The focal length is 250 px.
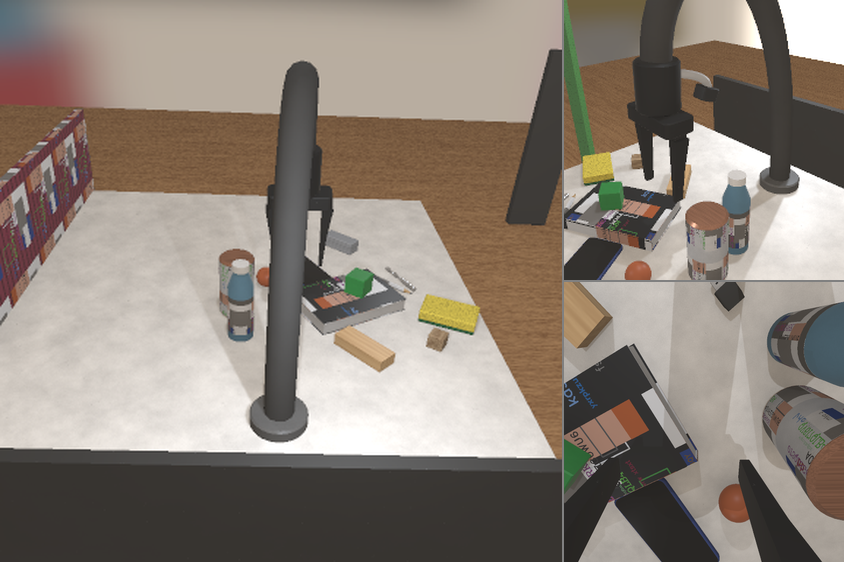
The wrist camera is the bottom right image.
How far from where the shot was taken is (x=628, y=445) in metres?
0.248

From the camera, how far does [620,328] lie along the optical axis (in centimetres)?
23.3

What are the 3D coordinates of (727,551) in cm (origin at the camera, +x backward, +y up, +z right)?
(-33.3, -17.4, 3.1)

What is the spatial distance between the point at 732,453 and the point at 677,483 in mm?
75

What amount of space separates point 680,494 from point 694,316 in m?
0.202

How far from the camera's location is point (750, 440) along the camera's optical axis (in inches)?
10.88

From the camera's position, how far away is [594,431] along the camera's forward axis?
24.2 centimetres

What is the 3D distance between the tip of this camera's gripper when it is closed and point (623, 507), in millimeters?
173

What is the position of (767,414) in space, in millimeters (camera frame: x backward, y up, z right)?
(-249, 8, 62)

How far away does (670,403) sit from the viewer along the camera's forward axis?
0.260m

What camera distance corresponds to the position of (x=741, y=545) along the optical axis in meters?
0.330

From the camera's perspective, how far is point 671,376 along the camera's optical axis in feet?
0.821

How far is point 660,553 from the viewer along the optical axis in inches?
12.74

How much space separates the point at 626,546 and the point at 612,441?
0.569ft

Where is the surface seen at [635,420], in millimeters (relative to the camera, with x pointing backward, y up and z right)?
(-238, 1, -67)

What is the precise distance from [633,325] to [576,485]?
0.183 metres

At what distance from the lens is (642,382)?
0.225 m

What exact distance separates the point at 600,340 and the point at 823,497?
23.1cm

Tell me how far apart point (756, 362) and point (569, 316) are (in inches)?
6.97
